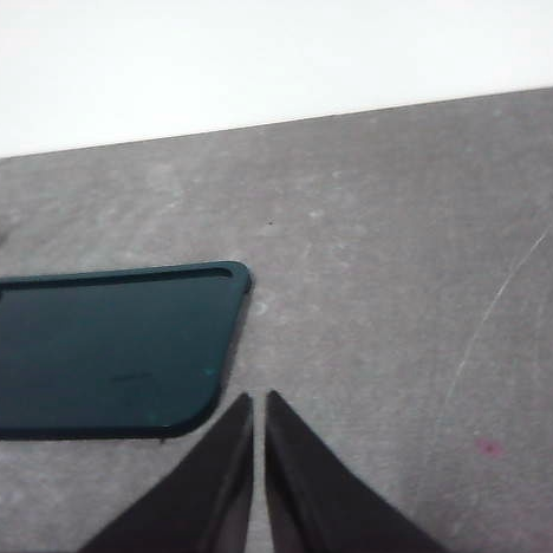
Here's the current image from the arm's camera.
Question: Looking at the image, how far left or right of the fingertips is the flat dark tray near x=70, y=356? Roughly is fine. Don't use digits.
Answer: Left one hundred twenty-two millimetres

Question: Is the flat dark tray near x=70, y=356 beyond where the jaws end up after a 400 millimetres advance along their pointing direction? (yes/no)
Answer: No

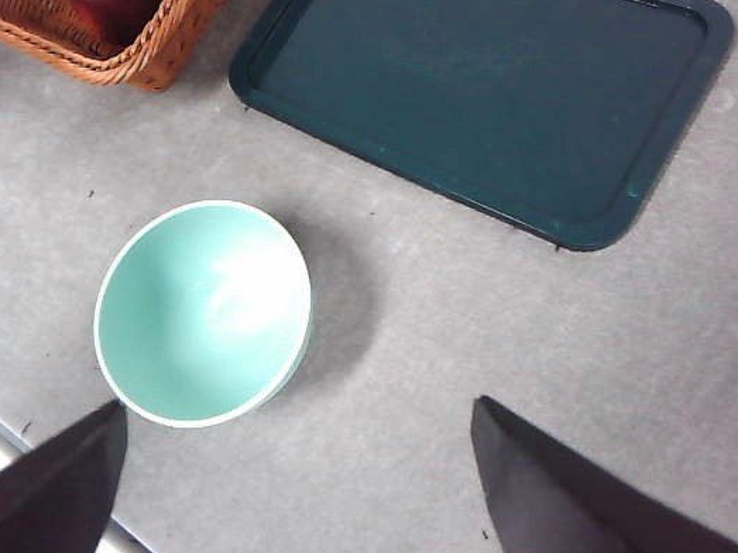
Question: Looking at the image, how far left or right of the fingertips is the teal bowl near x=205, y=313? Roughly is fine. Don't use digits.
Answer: Left fifty-eight millimetres

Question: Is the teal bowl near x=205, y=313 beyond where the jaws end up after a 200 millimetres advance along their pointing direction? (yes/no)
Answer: Yes

